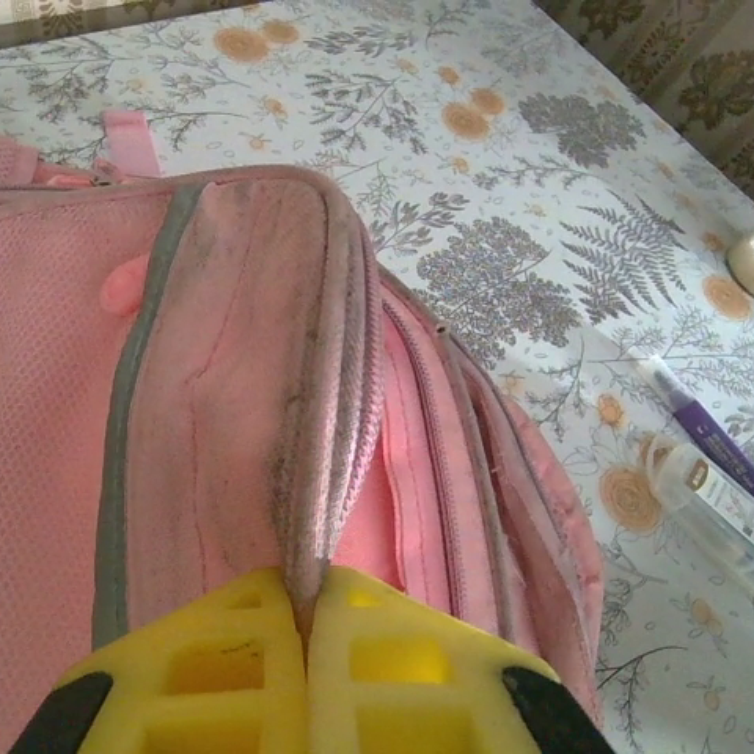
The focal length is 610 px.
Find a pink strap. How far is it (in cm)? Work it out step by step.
Pixel: (128, 134)
Edge pixels: (108, 150), (151, 139)
Size in pixels = sqrt((151 - 108)^2 + (150 - 139)^2) = 44 px
True size: about 2.7 cm
Distance from the camera = focal length * true size / size in pixels = 610 * 2.7 / 44 = 37.4 cm
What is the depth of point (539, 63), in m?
0.549
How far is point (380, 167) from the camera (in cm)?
42.6
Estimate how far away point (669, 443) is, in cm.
37.2
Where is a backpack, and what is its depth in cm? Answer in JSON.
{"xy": [10, 321], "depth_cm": 23.1}
